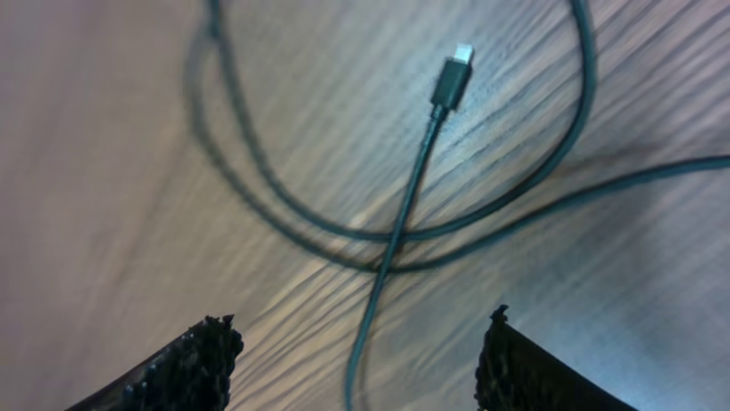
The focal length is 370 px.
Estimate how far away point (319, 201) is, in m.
0.195
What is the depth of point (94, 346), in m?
0.276
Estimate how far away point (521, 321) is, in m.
0.169
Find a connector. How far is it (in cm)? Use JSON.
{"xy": [454, 75], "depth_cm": 15.9}
